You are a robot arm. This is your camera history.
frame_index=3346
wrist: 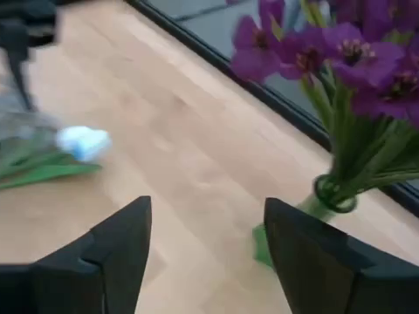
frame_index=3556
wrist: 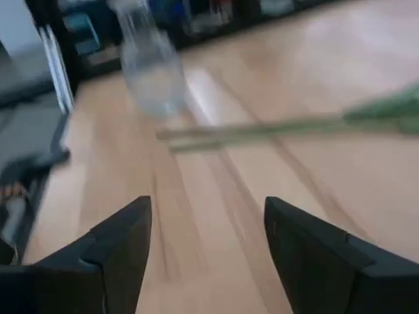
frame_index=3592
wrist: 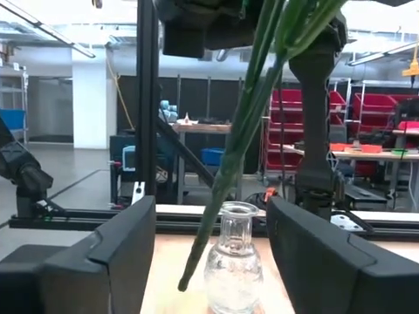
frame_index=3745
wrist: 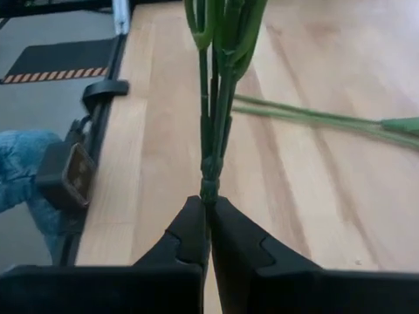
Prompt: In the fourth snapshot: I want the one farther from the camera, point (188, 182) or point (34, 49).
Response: Point (34, 49).

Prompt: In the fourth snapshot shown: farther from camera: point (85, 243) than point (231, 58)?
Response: Yes.

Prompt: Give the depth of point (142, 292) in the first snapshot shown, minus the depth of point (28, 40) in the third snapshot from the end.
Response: -4.110 metres.

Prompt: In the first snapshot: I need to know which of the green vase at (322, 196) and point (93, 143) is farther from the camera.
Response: Point (93, 143).

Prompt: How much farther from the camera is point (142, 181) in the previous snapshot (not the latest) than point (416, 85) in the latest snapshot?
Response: 0.193 metres.

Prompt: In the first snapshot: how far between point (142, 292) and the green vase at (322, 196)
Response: Around 0.196 metres.

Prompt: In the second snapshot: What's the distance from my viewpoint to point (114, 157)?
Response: Around 0.297 metres.

